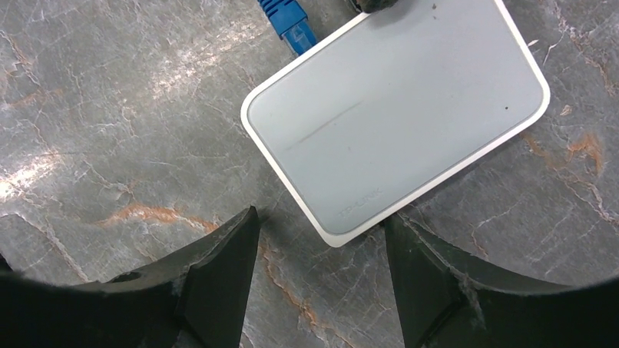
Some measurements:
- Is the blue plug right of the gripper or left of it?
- left
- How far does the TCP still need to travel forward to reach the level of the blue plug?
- 44mm
